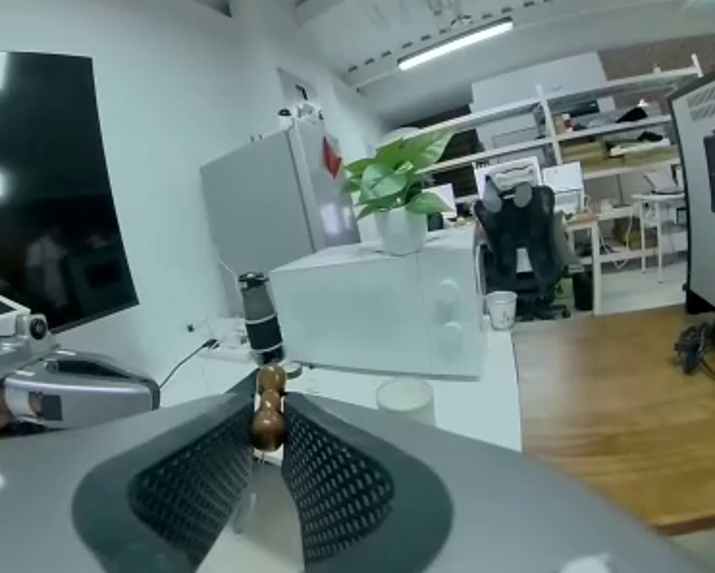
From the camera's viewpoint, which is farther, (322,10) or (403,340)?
(322,10)

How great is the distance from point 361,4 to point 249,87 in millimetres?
1530

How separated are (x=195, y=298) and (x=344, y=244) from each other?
709 mm

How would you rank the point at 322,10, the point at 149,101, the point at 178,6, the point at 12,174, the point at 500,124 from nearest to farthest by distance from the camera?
the point at 12,174
the point at 149,101
the point at 178,6
the point at 322,10
the point at 500,124

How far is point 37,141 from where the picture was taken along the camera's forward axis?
0.34 metres

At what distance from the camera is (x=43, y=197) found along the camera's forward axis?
371 mm

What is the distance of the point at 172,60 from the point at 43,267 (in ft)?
4.35

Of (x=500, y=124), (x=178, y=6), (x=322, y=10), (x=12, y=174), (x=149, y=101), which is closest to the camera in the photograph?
(x=12, y=174)

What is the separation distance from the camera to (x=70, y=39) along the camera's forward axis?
54.3 cm

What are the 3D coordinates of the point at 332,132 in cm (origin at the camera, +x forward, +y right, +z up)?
(217.9, -15.6, 124.4)

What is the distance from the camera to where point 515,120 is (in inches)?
154.96

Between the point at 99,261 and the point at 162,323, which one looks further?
the point at 162,323

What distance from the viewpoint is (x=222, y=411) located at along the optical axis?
88 mm

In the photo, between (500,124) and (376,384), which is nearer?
(376,384)

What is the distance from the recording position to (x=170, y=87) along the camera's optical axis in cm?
101.9

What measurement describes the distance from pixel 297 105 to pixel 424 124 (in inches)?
139.45

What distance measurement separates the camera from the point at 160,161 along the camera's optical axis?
0.99 meters

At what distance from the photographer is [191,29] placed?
111.5cm

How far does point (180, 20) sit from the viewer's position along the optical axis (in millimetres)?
1040

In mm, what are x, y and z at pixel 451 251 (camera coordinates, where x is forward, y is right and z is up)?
(514, 164, 58)

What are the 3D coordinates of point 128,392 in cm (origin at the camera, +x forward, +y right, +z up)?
(15.1, -14.8, -7.7)

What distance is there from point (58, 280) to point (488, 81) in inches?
195.23

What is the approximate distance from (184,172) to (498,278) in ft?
6.91
